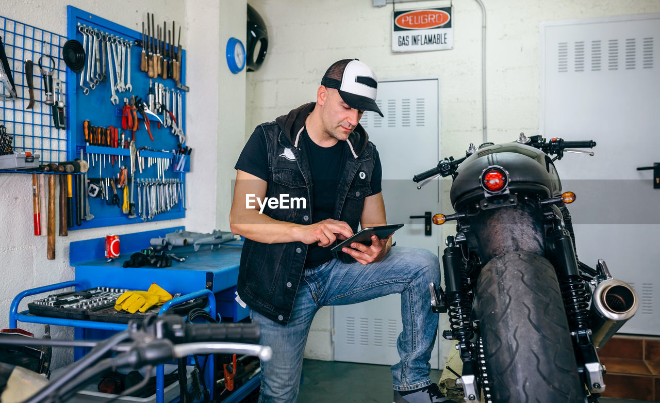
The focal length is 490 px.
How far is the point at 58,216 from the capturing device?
8.17 feet

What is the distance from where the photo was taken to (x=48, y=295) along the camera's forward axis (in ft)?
7.73

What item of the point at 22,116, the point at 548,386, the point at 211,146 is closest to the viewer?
the point at 548,386

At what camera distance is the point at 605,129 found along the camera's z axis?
11.1 feet

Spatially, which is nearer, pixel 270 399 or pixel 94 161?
pixel 270 399

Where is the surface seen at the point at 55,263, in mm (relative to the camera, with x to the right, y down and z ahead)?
(-1400, 318, 2496)

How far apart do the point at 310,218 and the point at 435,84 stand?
83.3 inches

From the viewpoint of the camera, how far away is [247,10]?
12.7ft

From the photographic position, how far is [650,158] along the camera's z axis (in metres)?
3.34

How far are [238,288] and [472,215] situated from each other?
1028 millimetres

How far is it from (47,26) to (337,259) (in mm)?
1866

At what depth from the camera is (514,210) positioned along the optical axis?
4.51 feet

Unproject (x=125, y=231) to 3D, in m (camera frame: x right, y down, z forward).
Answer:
(-1.24, 0.18, 2.95)

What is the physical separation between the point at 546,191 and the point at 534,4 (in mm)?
2641

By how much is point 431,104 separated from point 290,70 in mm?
1190

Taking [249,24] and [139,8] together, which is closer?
[139,8]

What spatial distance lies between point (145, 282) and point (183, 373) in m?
0.70

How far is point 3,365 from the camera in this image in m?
0.97

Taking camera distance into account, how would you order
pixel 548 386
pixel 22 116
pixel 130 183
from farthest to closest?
1. pixel 130 183
2. pixel 22 116
3. pixel 548 386

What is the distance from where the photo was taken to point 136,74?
303 centimetres

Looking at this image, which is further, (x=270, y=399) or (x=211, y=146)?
(x=211, y=146)

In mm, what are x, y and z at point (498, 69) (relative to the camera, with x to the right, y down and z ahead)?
(1230, -961, 3578)

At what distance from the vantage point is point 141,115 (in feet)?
9.88
